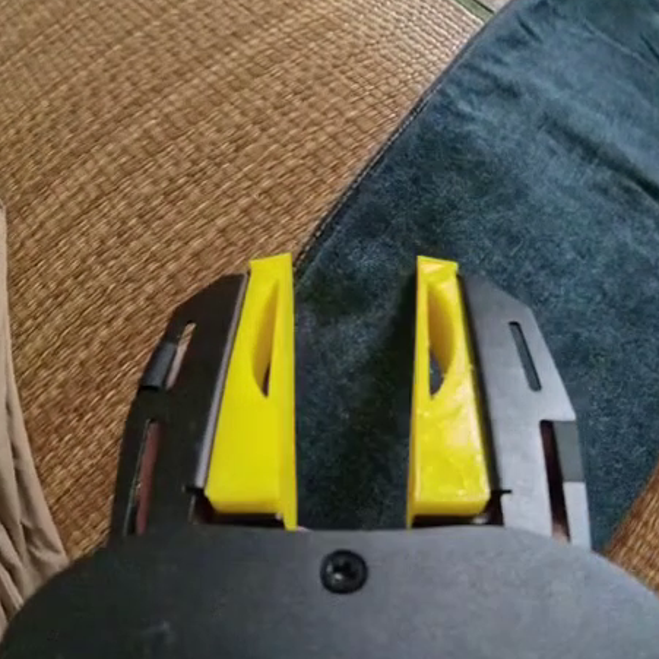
| viewer distance to pixel (21,295) (cm) | 22.8 |
| pixel (54,374) z-depth (cm) | 21.9 |
| true distance pixel (285,155) to pixel (21,295) (cm) | 20.0 |
